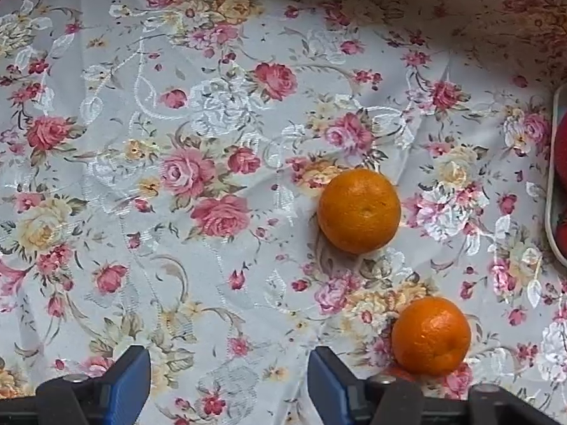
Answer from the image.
The orange at pixel 360,209 — how wide is it in reality, in mm?
42 mm

Depth to the orange at pixel 360,209, please. (Unit: mm)
224 mm

